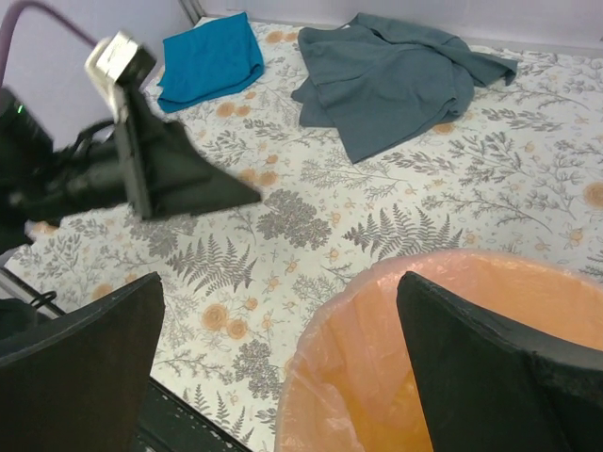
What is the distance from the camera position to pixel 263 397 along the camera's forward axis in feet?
1.65

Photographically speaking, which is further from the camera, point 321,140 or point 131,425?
point 321,140

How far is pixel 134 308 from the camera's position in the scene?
117 millimetres

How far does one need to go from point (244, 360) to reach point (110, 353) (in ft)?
1.50

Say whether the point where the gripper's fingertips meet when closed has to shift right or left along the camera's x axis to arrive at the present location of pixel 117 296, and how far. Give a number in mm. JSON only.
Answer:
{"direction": "left", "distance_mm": 45}

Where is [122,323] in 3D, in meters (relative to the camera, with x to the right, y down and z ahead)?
(-0.049, 0.027, 0.109)

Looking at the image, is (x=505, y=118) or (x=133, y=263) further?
(x=133, y=263)

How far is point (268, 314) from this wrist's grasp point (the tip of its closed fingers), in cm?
42.0

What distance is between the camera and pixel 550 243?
0.51m

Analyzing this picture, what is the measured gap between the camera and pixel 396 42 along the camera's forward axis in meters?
0.71

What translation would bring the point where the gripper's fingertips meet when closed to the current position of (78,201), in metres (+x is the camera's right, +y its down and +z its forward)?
(-0.182, -0.041, 0.188)

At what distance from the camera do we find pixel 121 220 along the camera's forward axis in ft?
2.34

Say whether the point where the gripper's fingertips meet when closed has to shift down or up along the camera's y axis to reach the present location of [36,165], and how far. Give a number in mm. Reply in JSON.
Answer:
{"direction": "up", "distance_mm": 68}

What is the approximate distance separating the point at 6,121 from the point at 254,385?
395 mm

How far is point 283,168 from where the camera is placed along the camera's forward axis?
671mm

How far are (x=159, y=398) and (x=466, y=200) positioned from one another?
49.4 centimetres

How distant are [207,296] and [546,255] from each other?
44.8 cm

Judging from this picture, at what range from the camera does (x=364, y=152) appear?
0.64 meters

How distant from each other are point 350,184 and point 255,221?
6.13 inches

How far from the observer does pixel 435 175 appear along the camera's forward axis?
23.25 inches

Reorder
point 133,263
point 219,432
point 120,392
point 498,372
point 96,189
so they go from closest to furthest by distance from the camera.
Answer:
point 498,372 < point 120,392 < point 96,189 < point 219,432 < point 133,263

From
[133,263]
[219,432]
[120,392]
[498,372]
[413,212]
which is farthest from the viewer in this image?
[133,263]

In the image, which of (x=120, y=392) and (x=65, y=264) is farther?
(x=65, y=264)

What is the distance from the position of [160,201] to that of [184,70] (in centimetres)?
63.8

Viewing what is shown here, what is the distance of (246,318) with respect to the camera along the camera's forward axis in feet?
1.84

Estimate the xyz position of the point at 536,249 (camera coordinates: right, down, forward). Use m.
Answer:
(0.285, 0.028, 0.506)

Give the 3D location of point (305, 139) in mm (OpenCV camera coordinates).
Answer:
(6, -144, 687)
